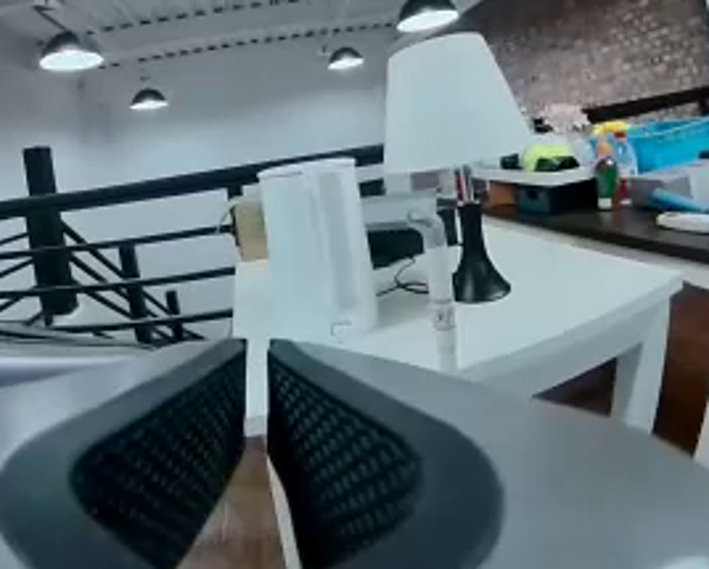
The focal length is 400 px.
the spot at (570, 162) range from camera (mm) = 931
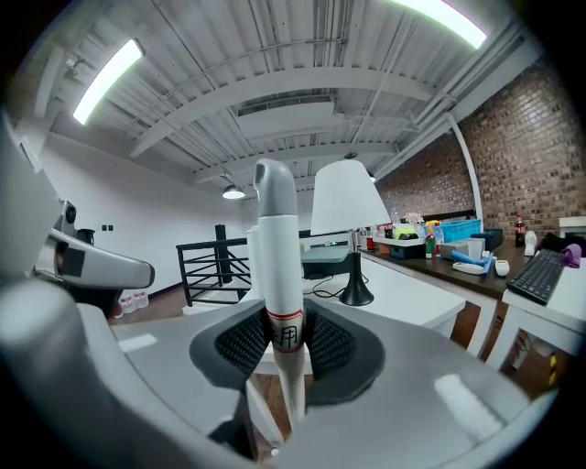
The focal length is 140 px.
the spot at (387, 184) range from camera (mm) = 3542
